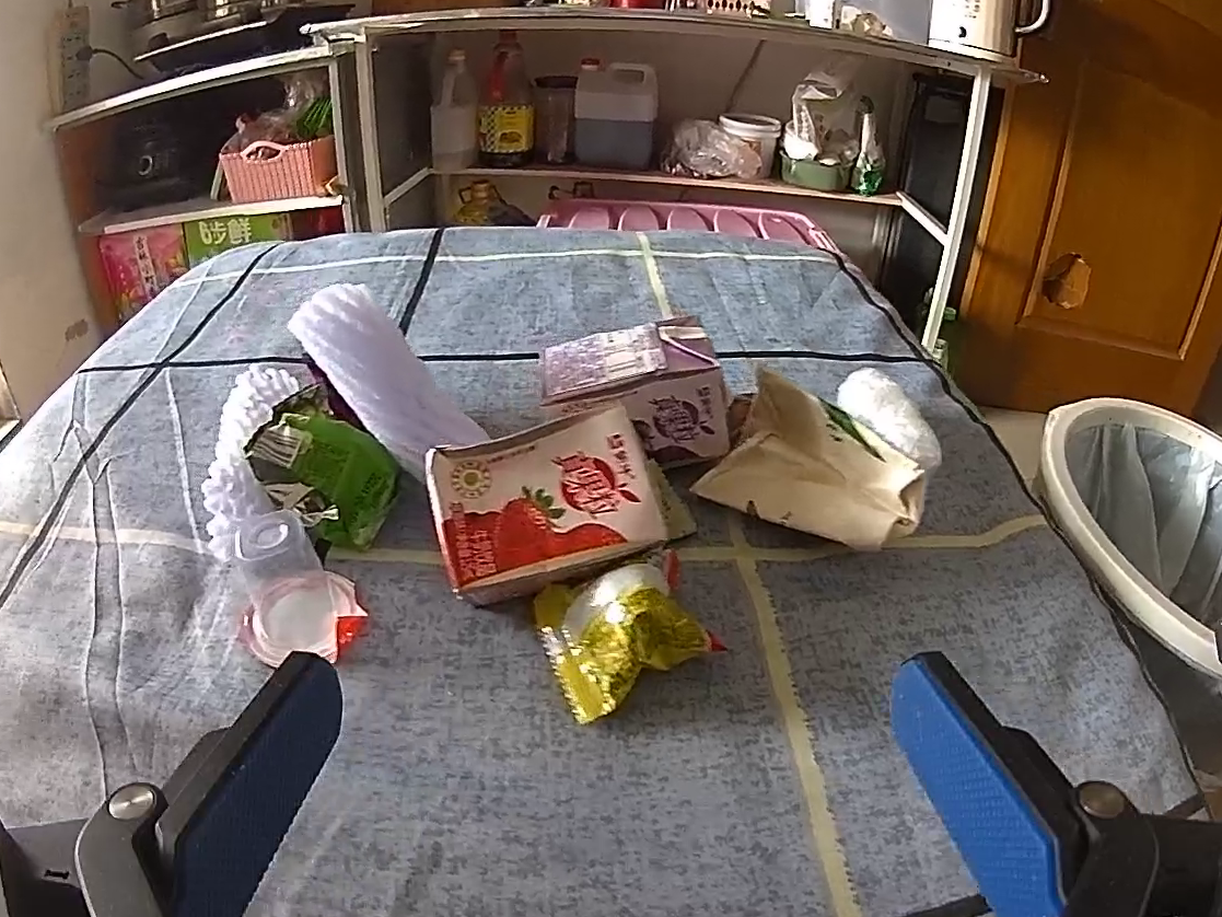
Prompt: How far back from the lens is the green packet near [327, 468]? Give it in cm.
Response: About 24.4cm.

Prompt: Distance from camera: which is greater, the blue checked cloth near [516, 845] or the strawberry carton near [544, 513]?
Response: The strawberry carton.

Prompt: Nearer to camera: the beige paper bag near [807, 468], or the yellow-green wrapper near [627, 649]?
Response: The yellow-green wrapper sits closer.

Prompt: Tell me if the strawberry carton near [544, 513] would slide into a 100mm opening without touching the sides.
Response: yep

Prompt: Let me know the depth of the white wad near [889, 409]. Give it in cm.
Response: 30.5cm.

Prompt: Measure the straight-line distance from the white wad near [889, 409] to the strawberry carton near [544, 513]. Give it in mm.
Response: I'd say 183mm.

